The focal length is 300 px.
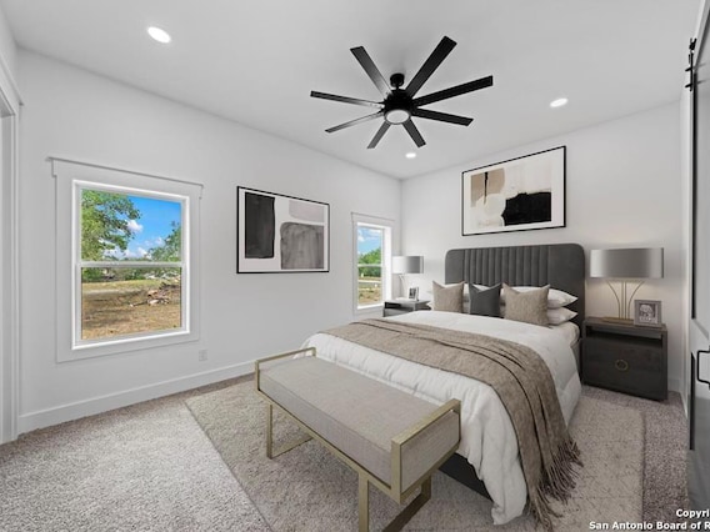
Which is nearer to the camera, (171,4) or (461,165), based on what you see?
(171,4)

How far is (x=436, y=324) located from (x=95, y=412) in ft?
10.3

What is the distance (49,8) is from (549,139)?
4.72 meters

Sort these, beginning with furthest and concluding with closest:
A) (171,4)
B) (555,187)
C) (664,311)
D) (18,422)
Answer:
1. (555,187)
2. (664,311)
3. (18,422)
4. (171,4)

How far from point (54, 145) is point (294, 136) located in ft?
7.33

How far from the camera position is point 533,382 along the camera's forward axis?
71.8 inches

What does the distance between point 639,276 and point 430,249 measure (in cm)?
270

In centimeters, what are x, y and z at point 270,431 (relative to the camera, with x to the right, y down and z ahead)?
(-56, 111, 204)

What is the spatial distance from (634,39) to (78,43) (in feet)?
13.2

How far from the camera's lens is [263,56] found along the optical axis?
238 centimetres

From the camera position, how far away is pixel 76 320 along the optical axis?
8.62 feet

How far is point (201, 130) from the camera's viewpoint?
10.6ft

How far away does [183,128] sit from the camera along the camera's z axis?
3103 millimetres

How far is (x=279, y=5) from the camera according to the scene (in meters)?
1.91

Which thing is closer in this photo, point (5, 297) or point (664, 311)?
point (5, 297)

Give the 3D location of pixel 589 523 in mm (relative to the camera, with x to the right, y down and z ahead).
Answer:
(1150, 1264, 1465)

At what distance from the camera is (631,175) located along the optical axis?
125 inches

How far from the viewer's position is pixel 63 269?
2508 mm

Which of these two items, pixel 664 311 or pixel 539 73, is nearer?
pixel 539 73

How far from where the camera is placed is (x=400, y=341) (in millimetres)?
2333

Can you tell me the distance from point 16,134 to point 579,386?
486 cm

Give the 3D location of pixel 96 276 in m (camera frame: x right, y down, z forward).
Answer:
(-2.31, 0.10, 2.75)

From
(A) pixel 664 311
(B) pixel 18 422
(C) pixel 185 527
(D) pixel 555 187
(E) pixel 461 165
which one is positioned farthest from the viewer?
(E) pixel 461 165
